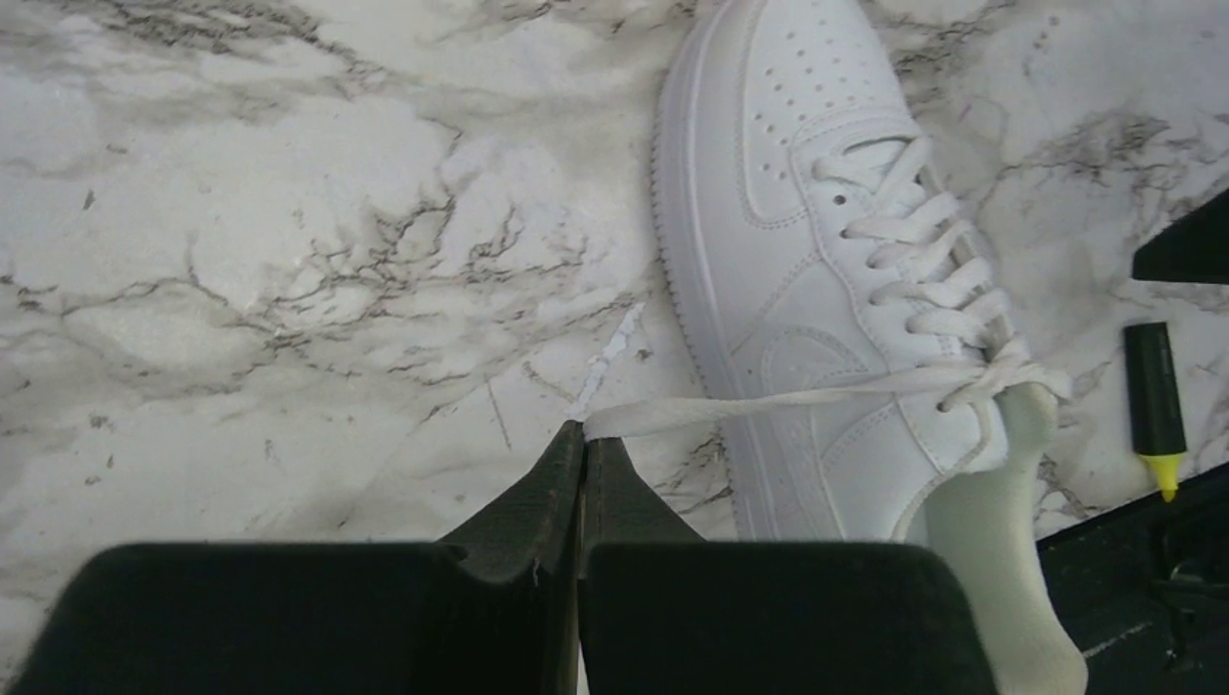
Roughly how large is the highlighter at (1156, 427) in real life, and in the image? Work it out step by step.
Real size: about 10.1 cm
Endpoints: (1140, 324), (1168, 501)
Size in the image = sqrt((1168 - 1140)^2 + (501 - 324)^2) = 179 px
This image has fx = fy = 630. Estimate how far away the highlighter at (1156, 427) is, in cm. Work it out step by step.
Depth = focal length * real size / size in the image = 630 * 10.1 / 179 = 35.5 cm
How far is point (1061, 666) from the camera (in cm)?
19.7
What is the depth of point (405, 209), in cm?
24.2
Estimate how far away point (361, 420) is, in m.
0.24
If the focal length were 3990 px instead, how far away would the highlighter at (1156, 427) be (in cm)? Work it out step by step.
Depth = focal length * real size / size in the image = 3990 * 10.1 / 179 = 225.1 cm
